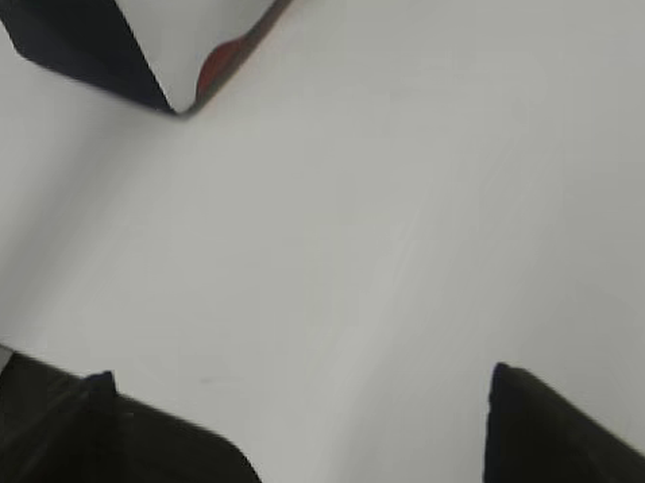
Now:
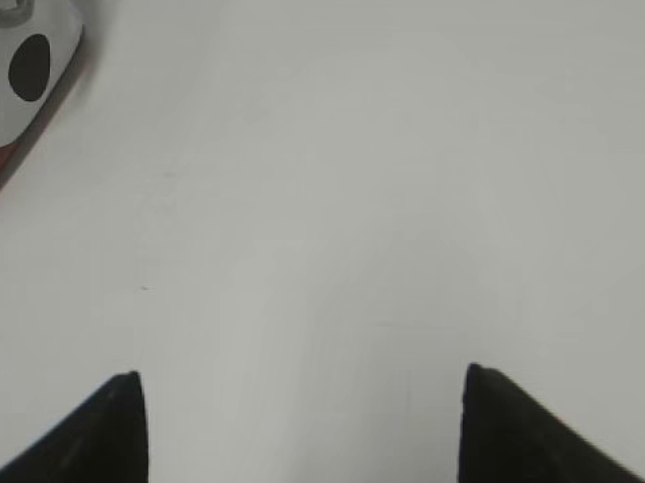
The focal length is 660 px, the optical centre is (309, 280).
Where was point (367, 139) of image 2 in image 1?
[644, 91]
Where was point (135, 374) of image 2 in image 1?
on the gripper
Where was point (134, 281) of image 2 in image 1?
[339, 214]
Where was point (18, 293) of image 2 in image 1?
[225, 202]
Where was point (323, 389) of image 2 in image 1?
hidden
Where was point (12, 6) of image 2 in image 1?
out of view
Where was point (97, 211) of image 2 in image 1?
[316, 126]
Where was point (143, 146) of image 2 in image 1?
[376, 57]
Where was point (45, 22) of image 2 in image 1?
out of view
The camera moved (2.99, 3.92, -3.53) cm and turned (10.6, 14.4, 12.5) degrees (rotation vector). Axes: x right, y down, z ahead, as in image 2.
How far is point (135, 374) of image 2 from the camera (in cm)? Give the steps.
Same point in image 1: it moves with the camera, so can't triangulate
Estimated depth ≈ 11.3 cm
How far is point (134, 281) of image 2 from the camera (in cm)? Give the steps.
Same point in image 1: (339, 214)
Lens distortion: small
With the camera's turn undone = (339, 214) rotated by (-10.6, -14.4, -12.5) degrees = (170, 349)
Parallax in y = 349 - 281 = 68 px
Pixels from centre = 349 - 280 = 69 px
Depth = (focal length · move down - pixels from centre · move ahead) / parallax = (660 · 3.92 - 69 · (-3.53)) / 68 = (2587.2 - (-243.57)) / 68 = 2830.77 / 68 = 41.6 cm
